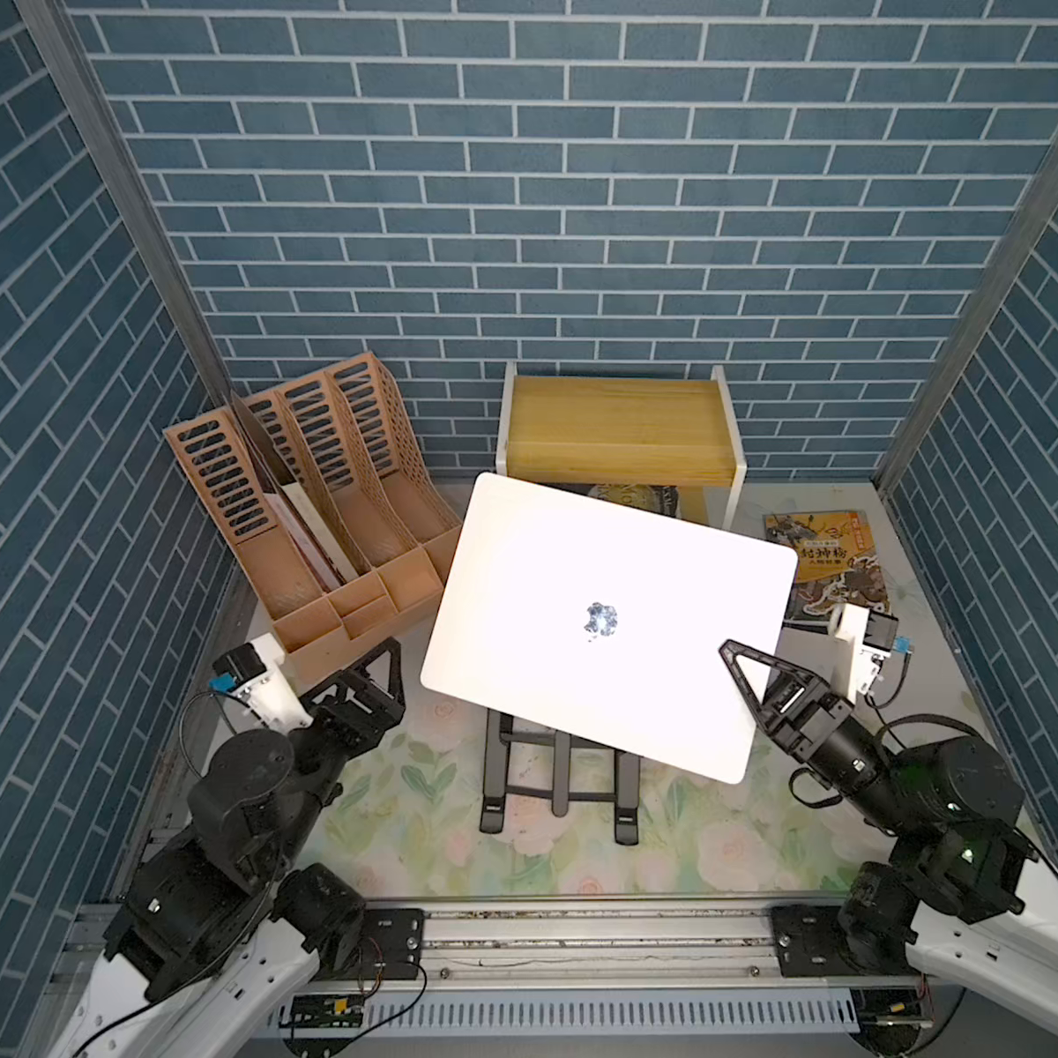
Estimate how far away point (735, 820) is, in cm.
84.5
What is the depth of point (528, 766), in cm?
89.2
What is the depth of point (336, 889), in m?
0.675
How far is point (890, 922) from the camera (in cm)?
64.3
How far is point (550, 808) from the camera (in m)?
0.846
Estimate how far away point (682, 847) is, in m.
0.825
